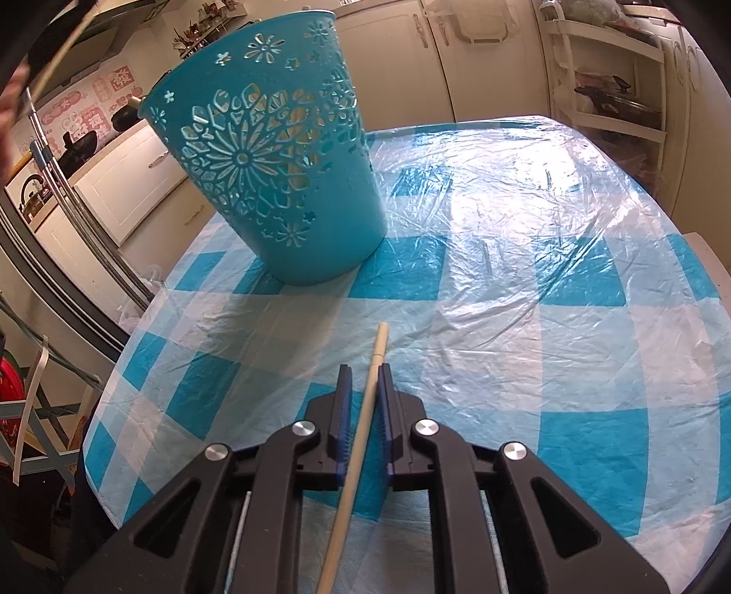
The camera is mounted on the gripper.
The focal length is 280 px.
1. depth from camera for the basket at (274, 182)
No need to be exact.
About 129 millimetres.
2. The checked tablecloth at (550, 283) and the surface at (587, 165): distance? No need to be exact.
About 164 millimetres.
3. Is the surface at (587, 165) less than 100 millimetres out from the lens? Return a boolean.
False
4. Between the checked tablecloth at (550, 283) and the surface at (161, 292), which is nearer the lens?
The checked tablecloth at (550, 283).
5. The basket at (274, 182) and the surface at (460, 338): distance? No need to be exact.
About 119 millimetres.
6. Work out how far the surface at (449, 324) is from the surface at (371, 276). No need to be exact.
About 62 millimetres.
